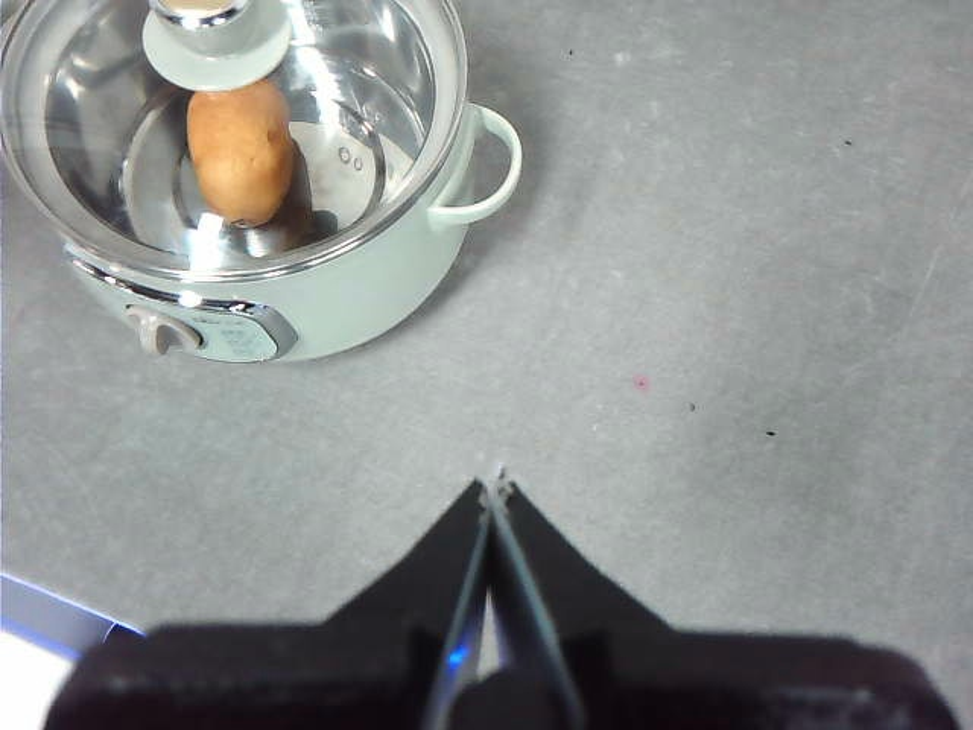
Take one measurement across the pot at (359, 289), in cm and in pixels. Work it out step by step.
True size ≈ 24.6 cm
Opposite edges: (15, 181), (517, 181)
Size in pixels = 517 − 15 = 502 px
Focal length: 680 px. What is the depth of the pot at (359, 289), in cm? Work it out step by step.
Distance from the camera = focal length × true size / size in pixels = 680 × 24.6 / 502 = 33.3 cm
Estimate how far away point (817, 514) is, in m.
0.44
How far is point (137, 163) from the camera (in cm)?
42.3
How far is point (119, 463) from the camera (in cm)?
43.1
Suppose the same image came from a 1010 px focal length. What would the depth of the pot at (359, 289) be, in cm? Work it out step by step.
Distance from the camera = focal length × true size / size in pixels = 1010 × 24.6 / 502 = 49.5 cm
